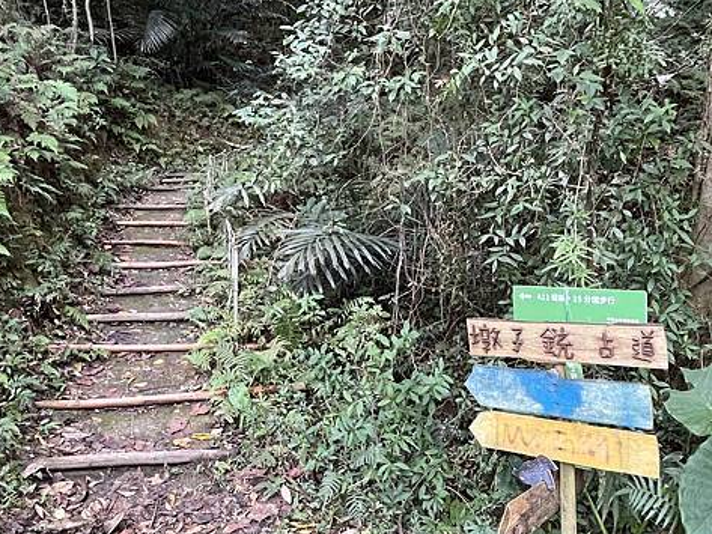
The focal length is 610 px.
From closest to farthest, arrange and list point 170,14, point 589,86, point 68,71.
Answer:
point 589,86, point 68,71, point 170,14

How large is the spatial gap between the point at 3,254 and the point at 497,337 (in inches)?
136

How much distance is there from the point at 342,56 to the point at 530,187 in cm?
191

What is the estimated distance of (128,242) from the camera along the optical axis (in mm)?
5572

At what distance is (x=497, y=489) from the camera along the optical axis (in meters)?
2.90

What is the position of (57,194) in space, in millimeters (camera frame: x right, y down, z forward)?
(-2487, -601, 5184)

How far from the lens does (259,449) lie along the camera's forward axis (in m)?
3.35

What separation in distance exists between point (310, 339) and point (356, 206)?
1.03 meters

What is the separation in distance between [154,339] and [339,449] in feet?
6.12

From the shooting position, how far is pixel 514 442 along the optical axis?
2164 mm

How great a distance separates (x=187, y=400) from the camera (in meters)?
3.77

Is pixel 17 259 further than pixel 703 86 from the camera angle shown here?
Yes

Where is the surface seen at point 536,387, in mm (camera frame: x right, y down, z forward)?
(641, 427, 2137)

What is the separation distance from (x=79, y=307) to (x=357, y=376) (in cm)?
226

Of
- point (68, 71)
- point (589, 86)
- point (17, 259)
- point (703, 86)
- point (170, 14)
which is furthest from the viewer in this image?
point (170, 14)

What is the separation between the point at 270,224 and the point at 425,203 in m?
1.69

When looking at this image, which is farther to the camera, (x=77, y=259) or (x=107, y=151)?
(x=107, y=151)

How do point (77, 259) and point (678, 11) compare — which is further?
point (77, 259)

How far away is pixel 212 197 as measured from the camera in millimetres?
5319

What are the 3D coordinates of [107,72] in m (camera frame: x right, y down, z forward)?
(-3.17, -2.48, 7.96)

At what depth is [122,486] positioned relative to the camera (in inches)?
125

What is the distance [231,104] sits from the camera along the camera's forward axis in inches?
374

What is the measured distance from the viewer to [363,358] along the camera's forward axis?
3.58 metres
